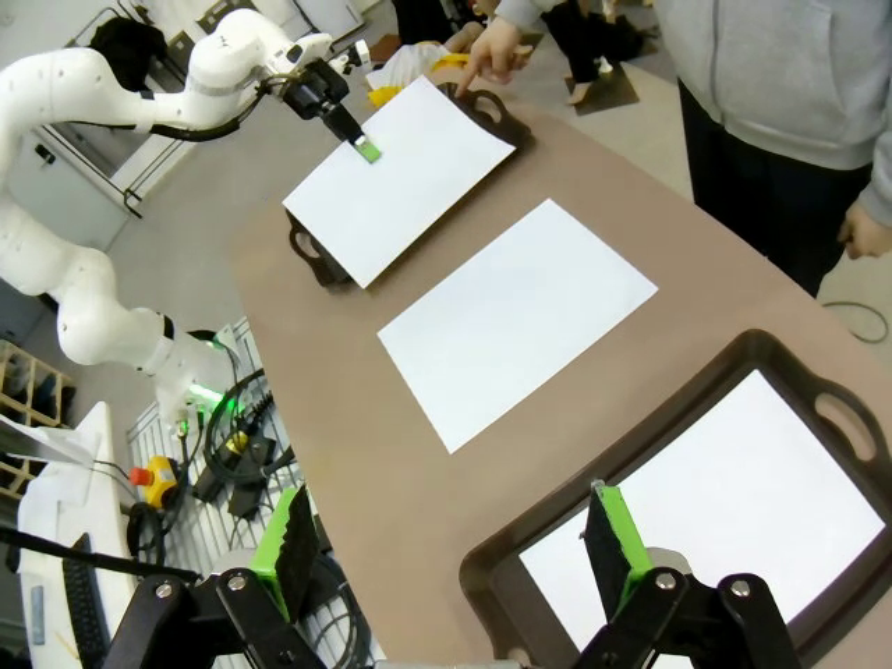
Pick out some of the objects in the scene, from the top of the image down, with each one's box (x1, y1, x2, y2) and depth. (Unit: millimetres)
white paper sheet: [284, 78, 514, 287], 718 mm
dark brown tray: [286, 82, 534, 287], 802 mm
white paper sheet: [379, 201, 656, 453], 588 mm
dark brown tray: [460, 330, 892, 669], 455 mm
wooden rack: [0, 340, 74, 500], 2555 mm
white paper sheet: [521, 372, 884, 649], 392 mm
yellow object: [224, 431, 249, 454], 851 mm
yellow object: [131, 456, 177, 509], 855 mm
black keyboard: [63, 534, 110, 669], 743 mm

